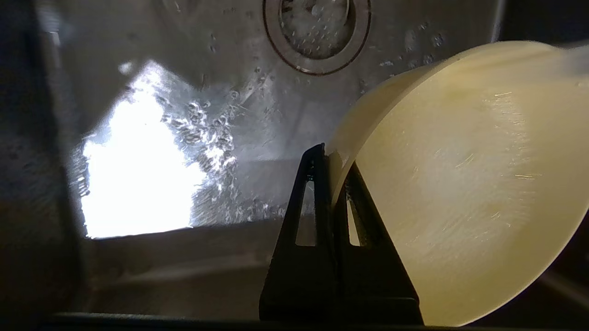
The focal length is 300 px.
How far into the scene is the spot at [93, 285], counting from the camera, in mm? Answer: 286 millimeters
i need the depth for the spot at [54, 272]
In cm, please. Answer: 24.5 centimeters
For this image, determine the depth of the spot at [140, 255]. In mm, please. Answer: 298 millimeters
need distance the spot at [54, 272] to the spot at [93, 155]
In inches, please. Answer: 4.0 inches
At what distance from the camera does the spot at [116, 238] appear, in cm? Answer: 28.9 centimeters
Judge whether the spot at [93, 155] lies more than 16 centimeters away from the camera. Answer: Yes
